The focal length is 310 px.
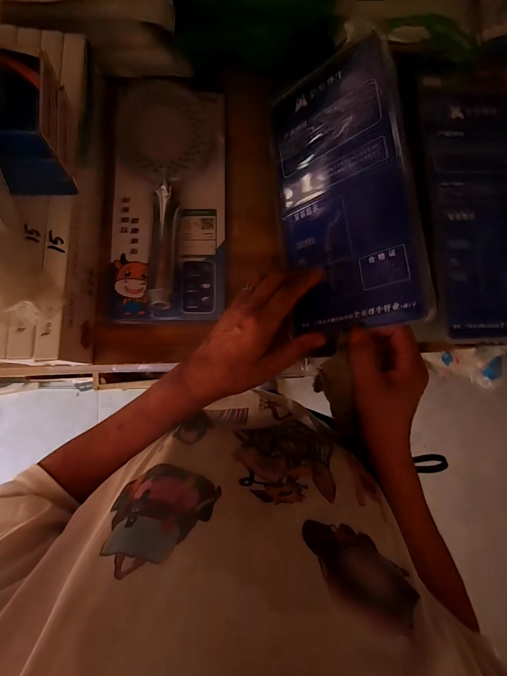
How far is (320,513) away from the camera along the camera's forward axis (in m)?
0.215

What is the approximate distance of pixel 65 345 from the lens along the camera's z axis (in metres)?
0.274

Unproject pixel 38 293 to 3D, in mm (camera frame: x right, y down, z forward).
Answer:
(-182, -38, 259)

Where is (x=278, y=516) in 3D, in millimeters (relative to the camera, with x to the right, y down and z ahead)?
(17, 119, 204)

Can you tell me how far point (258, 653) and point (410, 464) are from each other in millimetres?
224

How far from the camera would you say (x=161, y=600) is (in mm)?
149

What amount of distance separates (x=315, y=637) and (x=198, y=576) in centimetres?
6.2

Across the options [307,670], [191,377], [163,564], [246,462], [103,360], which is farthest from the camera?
[103,360]

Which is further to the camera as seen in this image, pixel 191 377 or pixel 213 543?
pixel 191 377

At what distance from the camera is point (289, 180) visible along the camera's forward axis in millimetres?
354

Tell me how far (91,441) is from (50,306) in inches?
5.06

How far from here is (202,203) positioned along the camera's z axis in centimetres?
35.9

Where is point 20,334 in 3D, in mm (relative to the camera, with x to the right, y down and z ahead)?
(-199, -3, 262)

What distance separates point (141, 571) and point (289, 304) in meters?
0.211

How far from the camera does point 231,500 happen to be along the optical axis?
21.0cm

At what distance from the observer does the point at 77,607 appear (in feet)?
0.484

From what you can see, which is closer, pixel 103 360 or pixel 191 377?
pixel 191 377

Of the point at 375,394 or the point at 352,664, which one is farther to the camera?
the point at 375,394

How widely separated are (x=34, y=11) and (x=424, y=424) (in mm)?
1796

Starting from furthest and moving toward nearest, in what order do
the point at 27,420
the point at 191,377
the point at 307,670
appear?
the point at 27,420 > the point at 191,377 > the point at 307,670

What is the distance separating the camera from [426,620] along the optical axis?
179 mm

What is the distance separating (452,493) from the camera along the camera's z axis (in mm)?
1510

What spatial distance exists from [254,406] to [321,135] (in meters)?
0.312
